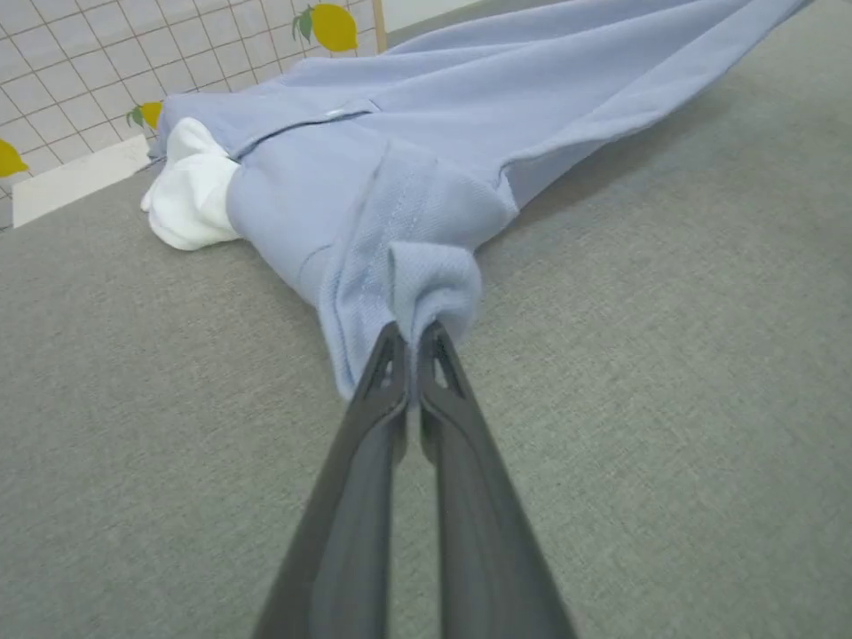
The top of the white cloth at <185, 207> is 23 millimetres above the table.
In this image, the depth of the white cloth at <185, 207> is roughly 244 millimetres.
